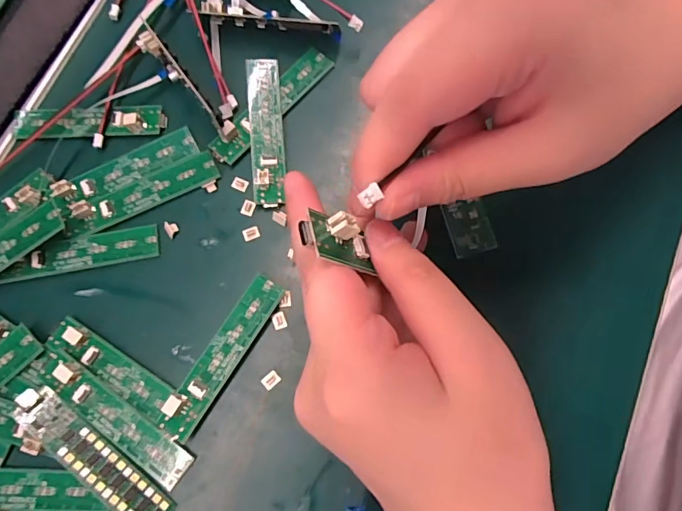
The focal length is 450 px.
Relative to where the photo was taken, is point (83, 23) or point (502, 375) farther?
point (83, 23)

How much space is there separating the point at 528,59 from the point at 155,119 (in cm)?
20.0

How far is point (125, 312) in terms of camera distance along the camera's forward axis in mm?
227

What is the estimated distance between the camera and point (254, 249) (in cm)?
23.3

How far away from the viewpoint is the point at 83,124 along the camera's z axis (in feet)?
0.813

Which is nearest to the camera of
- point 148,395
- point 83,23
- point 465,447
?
point 465,447

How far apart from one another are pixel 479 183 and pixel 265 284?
0.382 ft

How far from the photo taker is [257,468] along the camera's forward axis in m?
0.209

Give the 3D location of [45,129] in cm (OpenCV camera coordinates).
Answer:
(-16.4, -7.0, 24.8)

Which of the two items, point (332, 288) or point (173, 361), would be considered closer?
point (332, 288)

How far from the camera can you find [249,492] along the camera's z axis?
206 mm

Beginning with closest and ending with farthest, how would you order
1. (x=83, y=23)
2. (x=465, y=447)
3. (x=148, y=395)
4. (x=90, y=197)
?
(x=465, y=447), (x=148, y=395), (x=90, y=197), (x=83, y=23)

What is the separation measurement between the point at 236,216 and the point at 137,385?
0.095 metres

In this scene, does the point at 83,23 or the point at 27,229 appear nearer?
the point at 27,229

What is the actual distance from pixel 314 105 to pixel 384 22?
0.227 feet

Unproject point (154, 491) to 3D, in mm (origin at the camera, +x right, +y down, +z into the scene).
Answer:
(-84, 106, 203)

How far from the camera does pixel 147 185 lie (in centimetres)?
23.9

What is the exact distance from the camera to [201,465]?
20.9 cm

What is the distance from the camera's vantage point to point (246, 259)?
233 millimetres

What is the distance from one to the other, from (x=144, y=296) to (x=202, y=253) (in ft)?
0.120

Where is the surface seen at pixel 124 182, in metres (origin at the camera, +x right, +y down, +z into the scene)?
(-0.116, -0.039, 0.240)

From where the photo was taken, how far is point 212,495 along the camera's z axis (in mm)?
206

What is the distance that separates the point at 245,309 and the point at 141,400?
0.208 feet
